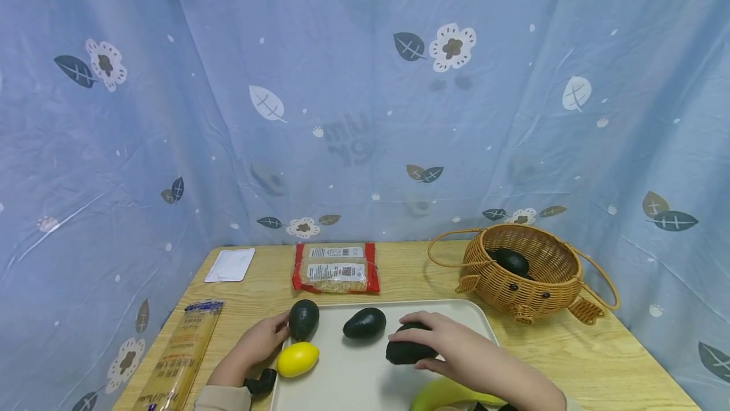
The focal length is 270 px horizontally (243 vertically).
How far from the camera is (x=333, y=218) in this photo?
734 mm

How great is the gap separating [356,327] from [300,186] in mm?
372

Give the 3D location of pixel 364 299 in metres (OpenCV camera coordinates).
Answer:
(0.002, 0.248, 0.635)

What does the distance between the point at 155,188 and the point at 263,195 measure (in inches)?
8.39

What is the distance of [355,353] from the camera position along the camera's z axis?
51.4cm

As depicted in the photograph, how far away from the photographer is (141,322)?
0.511 meters

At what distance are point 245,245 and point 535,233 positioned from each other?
784 mm

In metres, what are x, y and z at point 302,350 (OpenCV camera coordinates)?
(-0.115, 0.296, 0.494)

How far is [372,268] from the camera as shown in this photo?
669 millimetres

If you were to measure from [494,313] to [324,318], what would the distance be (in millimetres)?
376

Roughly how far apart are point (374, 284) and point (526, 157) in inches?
19.31

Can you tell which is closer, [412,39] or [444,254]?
[412,39]

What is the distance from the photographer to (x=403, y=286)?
26.28 inches

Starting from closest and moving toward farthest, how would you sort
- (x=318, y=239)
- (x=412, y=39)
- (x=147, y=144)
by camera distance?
1. (x=412, y=39)
2. (x=147, y=144)
3. (x=318, y=239)

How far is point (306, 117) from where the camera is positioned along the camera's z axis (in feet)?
1.772

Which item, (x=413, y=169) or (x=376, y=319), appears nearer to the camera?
(x=376, y=319)

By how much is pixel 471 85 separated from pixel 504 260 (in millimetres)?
462

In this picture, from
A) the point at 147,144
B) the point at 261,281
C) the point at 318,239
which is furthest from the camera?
the point at 318,239

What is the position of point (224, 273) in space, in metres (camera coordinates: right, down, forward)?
(-0.356, 0.192, 0.679)

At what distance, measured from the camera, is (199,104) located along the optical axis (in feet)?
1.702

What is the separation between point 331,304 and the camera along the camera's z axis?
61.2 centimetres

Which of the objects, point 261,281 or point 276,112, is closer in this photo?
point 276,112

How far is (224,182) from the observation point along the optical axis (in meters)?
0.638
